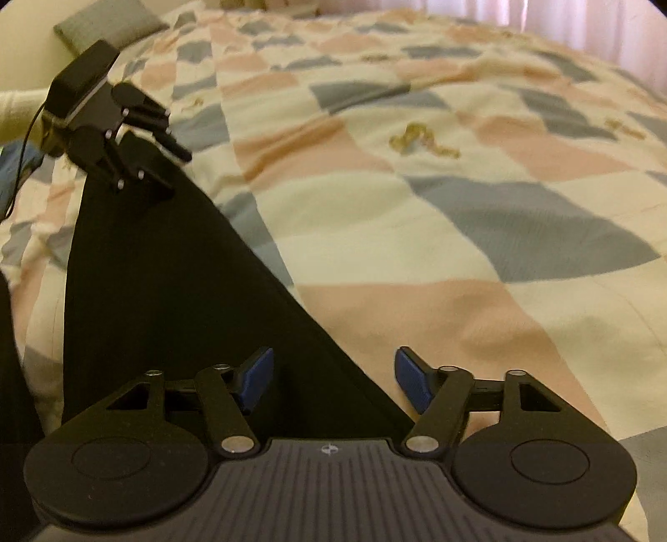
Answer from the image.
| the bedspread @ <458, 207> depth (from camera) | 21 centimetres |
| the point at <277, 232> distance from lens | 23 centimetres |
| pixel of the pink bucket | pink bucket not found |
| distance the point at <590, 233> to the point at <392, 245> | 15 centimetres |
